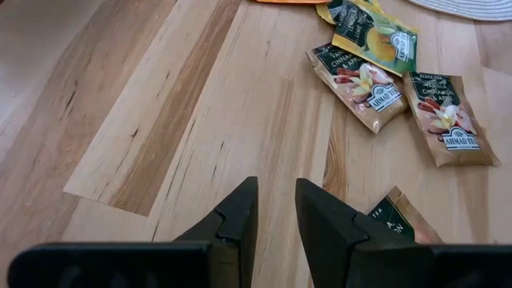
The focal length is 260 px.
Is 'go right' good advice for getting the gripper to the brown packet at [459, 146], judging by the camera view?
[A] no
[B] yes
B
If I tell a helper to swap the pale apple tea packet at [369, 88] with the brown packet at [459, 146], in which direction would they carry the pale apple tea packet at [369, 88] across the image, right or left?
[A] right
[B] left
A
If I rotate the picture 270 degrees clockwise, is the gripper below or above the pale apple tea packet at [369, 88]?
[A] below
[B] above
A
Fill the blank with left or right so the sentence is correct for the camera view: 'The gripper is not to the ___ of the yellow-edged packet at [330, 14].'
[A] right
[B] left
A
